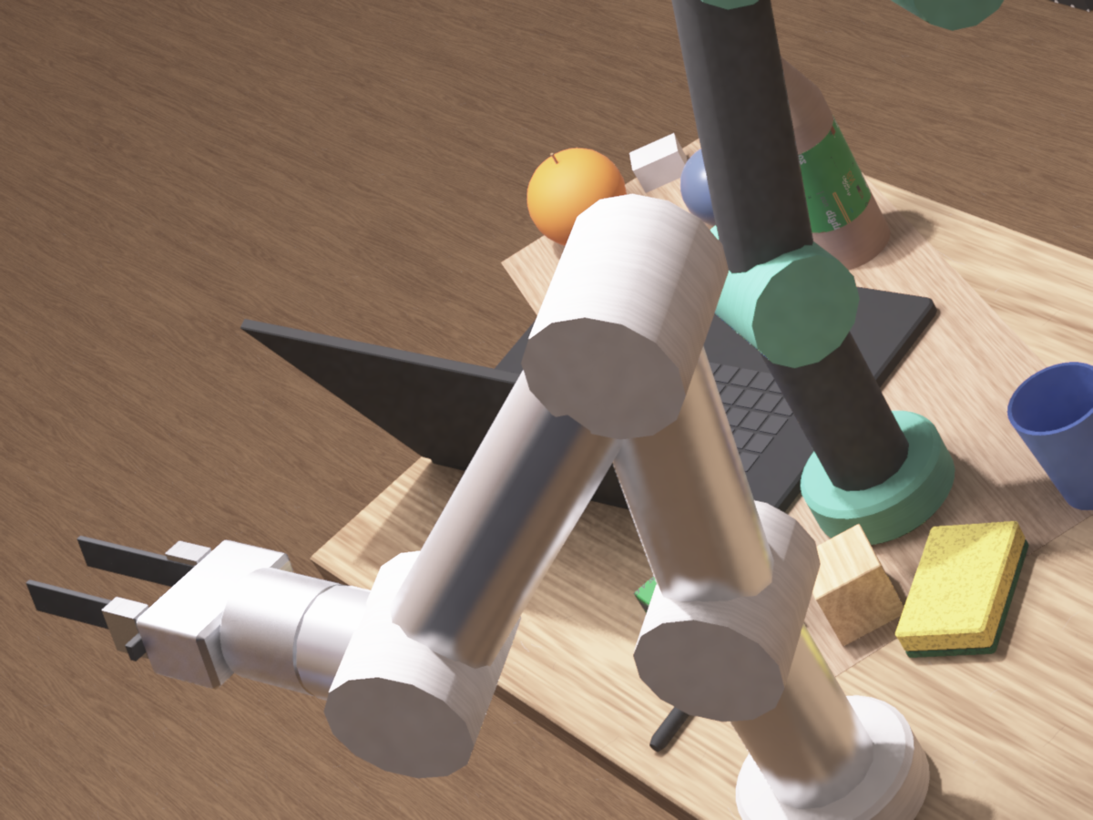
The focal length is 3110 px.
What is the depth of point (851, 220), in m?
2.342
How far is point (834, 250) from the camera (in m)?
2.358
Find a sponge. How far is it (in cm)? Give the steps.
Pixel: (963, 589)
Opposite edges: (915, 574), (1010, 604)
Size in pixels = sqrt((1010 - 915)**2 + (604 - 574)**2) = 100 px
True size ~ 6.7 cm
Depth = focal length * true size / size in pixels = 3110 * 6.7 / 100 = 208.4 cm
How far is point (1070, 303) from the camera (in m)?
2.222
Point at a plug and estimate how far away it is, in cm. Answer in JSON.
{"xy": [668, 729], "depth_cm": 207.2}
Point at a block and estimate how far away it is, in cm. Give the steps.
Pixel: (853, 587)
Opposite edges: (827, 541), (874, 630)
Size in pixels = sqrt((874 - 827)**2 + (630 - 541)**2) = 101 px
True size ~ 6.6 cm
Depth = focal length * true size / size in pixels = 3110 * 6.6 / 101 = 203.2 cm
